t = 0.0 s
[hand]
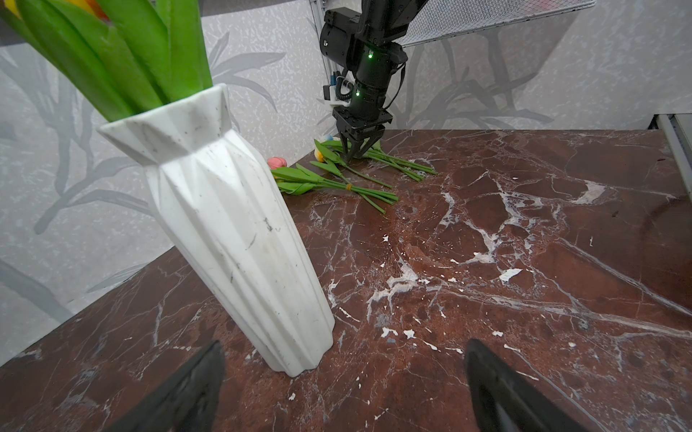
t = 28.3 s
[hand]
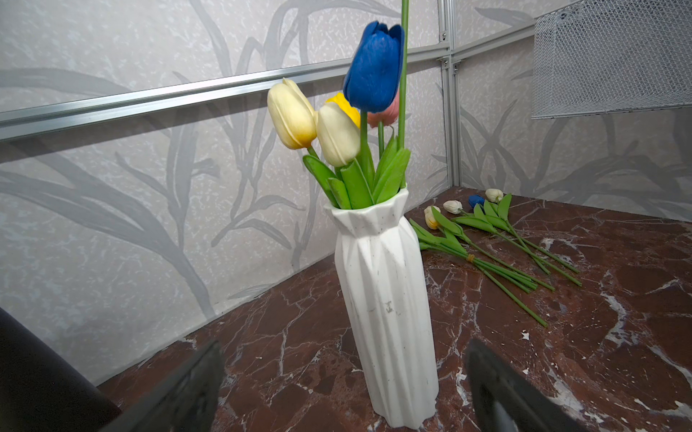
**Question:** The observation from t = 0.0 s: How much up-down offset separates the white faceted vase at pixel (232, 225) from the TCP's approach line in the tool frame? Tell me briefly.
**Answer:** Roughly 0.012 metres up.

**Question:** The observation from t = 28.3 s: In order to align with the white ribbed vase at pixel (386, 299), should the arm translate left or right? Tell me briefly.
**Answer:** Going by the photo, right.

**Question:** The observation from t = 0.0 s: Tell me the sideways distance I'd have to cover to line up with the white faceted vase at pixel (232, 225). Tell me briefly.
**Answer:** My estimate is 0.071 metres to the left.

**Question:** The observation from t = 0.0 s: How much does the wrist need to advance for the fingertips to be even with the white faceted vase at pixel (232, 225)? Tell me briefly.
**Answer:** That'd be 0.077 metres.

